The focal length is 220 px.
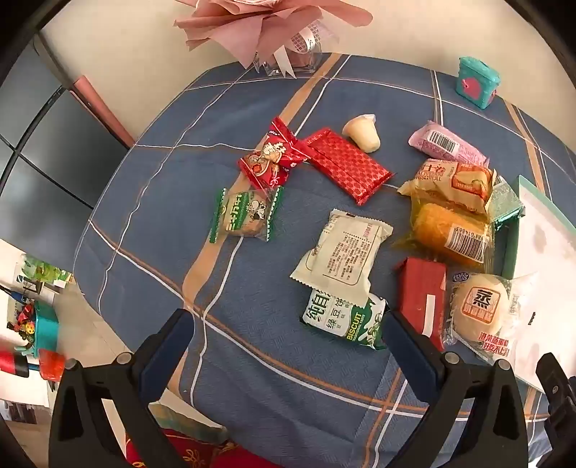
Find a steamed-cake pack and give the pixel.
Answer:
[479,310]

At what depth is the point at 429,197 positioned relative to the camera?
17.0 cm

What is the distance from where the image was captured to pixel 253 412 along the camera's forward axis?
0.536 feet

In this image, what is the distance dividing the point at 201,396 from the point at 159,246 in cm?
19.7

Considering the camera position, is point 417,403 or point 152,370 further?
point 417,403

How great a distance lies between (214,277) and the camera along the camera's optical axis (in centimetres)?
22.7

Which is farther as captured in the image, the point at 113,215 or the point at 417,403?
the point at 113,215

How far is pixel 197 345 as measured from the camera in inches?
7.93

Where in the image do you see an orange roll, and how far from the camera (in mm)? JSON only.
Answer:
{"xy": [450, 230], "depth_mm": 147}

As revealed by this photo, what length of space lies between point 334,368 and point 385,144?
0.258m

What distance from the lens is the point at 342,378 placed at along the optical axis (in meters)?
0.162

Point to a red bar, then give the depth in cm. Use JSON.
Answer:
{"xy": [347, 164], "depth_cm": 22.8}

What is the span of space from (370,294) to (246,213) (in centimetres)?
14.2

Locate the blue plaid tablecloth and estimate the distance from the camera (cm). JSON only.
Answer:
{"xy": [151, 216], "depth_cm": 29.0}

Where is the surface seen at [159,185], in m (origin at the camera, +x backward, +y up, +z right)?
(-0.312, 0.103, -0.211)

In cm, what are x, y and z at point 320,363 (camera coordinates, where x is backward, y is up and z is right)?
(-17.2, -10.0, 2.9)

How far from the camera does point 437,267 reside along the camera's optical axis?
15.5 centimetres

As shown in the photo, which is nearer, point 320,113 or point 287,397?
point 287,397

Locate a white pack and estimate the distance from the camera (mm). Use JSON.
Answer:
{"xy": [342, 252], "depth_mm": 176}

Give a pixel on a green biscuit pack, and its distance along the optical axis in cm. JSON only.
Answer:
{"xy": [342, 320], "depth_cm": 16.0}

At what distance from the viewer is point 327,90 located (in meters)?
0.302

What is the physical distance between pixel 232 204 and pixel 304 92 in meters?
0.251

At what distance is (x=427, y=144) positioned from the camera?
7.87 inches
